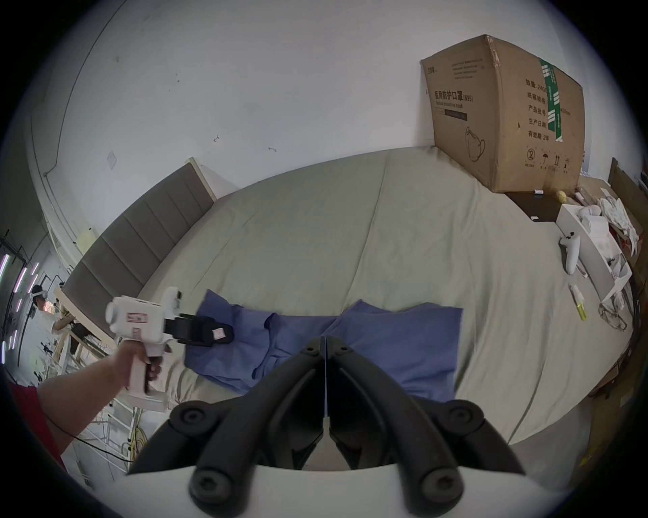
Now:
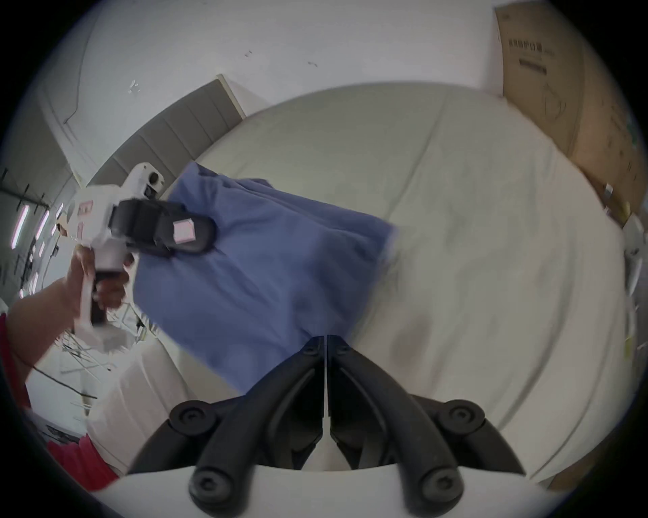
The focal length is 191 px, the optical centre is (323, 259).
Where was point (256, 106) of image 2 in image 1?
[225, 190]
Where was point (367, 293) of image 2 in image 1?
hidden
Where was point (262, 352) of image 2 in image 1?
hidden
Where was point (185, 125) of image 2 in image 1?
[164, 209]
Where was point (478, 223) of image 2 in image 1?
[403, 290]
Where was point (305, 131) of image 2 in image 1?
[276, 226]
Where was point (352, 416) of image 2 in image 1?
on the gripper
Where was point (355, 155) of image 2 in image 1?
[318, 253]
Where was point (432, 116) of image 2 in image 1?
[372, 201]
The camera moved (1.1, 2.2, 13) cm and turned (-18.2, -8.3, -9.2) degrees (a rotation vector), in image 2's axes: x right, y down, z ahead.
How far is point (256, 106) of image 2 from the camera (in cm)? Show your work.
Same point in image 1: (225, 190)
Lens distortion: too large to triangulate
Depth by eye ~ 92.3 cm
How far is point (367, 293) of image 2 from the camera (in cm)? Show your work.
Same point in image 1: hidden, so can't triangulate
Depth by eye ~ 16.5 cm
